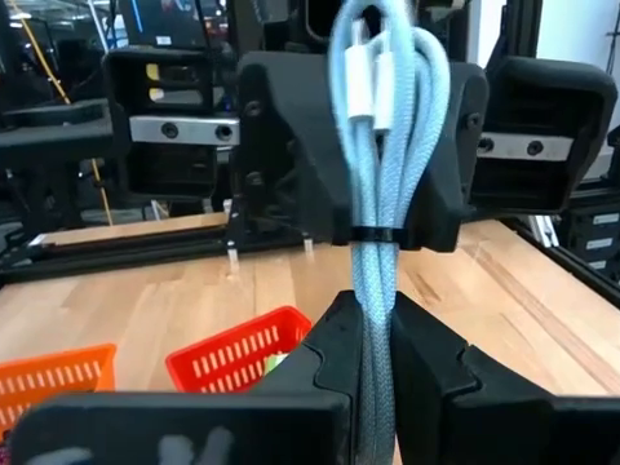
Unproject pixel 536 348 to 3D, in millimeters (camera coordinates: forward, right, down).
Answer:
(374, 211, 108)

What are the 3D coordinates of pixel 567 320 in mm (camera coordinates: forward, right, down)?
(404, 261, 90)

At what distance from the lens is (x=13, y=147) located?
0.879 meters

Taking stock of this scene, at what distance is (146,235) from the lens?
0.663m

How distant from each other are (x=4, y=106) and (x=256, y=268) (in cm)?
73.8

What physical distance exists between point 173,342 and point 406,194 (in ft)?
1.313

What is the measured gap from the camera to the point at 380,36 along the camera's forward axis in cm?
9.8

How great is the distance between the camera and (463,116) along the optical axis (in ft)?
0.456

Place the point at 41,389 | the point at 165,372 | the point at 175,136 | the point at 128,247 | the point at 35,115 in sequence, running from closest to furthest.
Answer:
the point at 175,136 → the point at 41,389 → the point at 165,372 → the point at 128,247 → the point at 35,115

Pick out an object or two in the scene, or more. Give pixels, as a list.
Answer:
- pale blue-grey cable (371, 154)

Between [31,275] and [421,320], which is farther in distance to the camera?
[31,275]

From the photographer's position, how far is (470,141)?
14.2 cm

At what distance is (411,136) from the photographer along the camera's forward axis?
9.5 cm

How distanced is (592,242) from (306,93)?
28.01 inches

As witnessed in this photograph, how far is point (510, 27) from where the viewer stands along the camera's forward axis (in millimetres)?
549

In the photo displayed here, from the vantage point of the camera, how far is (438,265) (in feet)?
1.738

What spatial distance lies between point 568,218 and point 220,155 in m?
0.648

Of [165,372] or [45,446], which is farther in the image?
[165,372]
